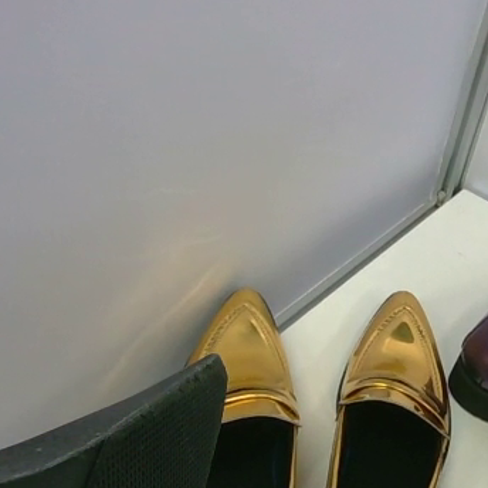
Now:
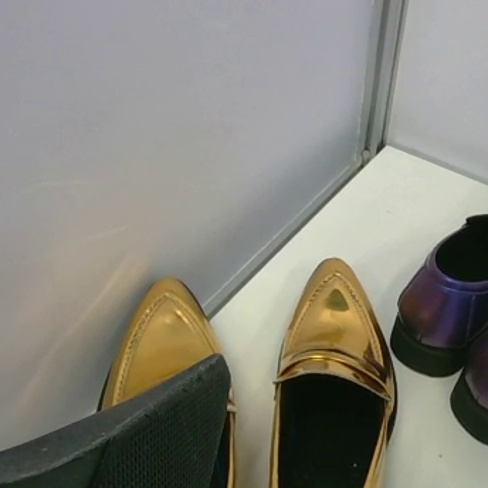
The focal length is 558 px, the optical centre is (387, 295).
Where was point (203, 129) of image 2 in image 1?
[302, 155]
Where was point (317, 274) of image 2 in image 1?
[387, 305]
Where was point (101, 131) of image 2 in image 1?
[217, 147]
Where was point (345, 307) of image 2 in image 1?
[411, 340]
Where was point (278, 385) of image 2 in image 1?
[342, 407]
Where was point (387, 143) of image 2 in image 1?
[465, 187]
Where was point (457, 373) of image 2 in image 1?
out of view
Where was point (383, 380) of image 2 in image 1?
[442, 417]
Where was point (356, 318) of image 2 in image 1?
[421, 352]
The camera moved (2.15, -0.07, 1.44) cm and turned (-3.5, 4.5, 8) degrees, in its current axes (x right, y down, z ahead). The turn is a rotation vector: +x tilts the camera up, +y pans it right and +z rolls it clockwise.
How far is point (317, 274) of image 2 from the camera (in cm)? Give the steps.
Match in image 1: (387, 305)
Lens distortion: small
With the camera's turn undone = (387, 305) rotated by (3.5, -4.5, -8) degrees = (342, 274)
Shift in x = 342 - 317 = 25 px
Pixels from centre = 342 - 387 = -45 px
Depth = (focal length * move right - pixels from centre * move ahead) / shift = (558 * 2.15 - (-45) * 1.44) / 25 = (1199.7 - (-64.8)) / 25 = 1264.5 / 25 = 50.6 cm
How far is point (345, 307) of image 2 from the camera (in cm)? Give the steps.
Match in image 1: (411, 340)
Lens distortion: small
With the camera's turn undone = (411, 340) rotated by (3.5, -4.5, -8) degrees = (371, 305)
Shift in x = 371 - 345 = 26 px
Pixels from centre = 371 - 387 = -16 px
Depth = (focal length * move right - pixels from centre * move ahead) / shift = (558 * 2.15 - (-16) * 1.44) / 26 = (1199.7 - (-23.04)) / 26 = 1222.74 / 26 = 47.0 cm
